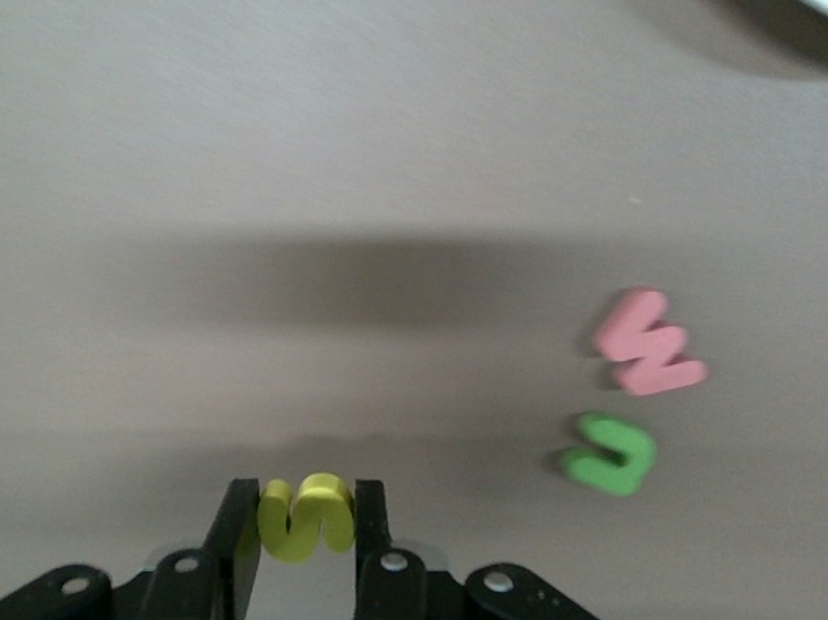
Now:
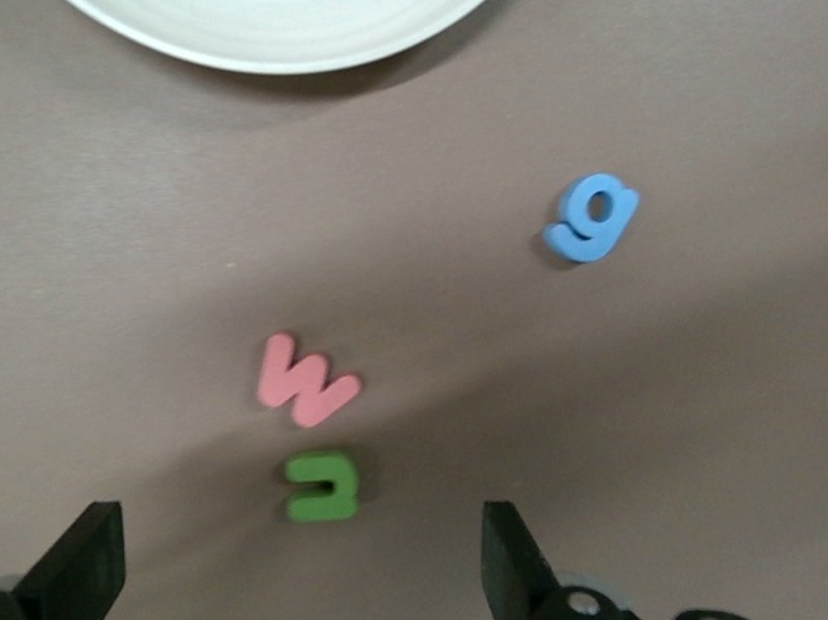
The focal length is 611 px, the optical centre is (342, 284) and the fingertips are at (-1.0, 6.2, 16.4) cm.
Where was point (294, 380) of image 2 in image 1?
[645, 344]
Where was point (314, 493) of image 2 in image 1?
[604, 459]
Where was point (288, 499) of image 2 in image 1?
[573, 453]
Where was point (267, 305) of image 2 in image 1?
[660, 257]
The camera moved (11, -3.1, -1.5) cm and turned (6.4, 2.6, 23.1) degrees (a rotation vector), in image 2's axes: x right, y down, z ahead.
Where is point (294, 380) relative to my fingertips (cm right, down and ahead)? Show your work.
Match in image 1: (645, 344)
Lens distortion: small
Without the rotation = (645, 344) rotated by (-6.4, -2.6, -23.1) degrees = (626, 293)
Parallax in x = 626 − 294 = 332 px
Pixels from centre = 626 − 342 = 284 px
Depth = (focal length × move right − pixels from centre × move ahead) / parallax = (611 × 11 − 284 × (-1.5)) / 332 = (6721 − (-426)) / 332 = 7147 / 332 = 21.5 cm
Right of the camera = (x − centre x) × depth / focal length = (294 − 342) × 21.5 / 611 = -1.7 cm
Down from the camera = (y − centre y) × depth / focal length = (380 − 284) × 21.5 / 611 = 3.4 cm
From the fingertips = (right, down, depth) − fingertips = (-1.7, 3.4, 21.5) − (-1.0, 6.2, 16.4) = (-0.7, -2.8, 5.1) cm
Between the fingers? no
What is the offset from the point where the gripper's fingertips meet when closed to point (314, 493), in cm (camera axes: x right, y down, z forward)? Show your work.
Match in image 1: (604, 459)
Lens distortion: small
Without the rotation = (604, 459) rotated by (-6.4, -2.6, -23.1) degrees = (640, 415)
Parallax in x = 640 − 314 = 326 px
Pixels from centre = 640 − 342 = 298 px
Depth = (focal length × move right − pixels from centre × move ahead) / parallax = (611 × 11 − 298 × (-1.5)) / 326 = (6721 − (-447)) / 326 = 7168 / 326 = 22.0 cm
Right of the camera = (x − centre x) × depth / focal length = (314 − 342) × 22.0 / 611 = -1.0 cm
Down from the camera = (y − centre y) × depth / focal length = (493 − 284) × 22.0 / 611 = 7.5 cm
From the fingertips = (right, down, depth) − fingertips = (-1.0, 7.5, 22.0) − (-1.0, 6.2, 16.4) = (0.0, 1.3, 5.6) cm
Between the fingers? no
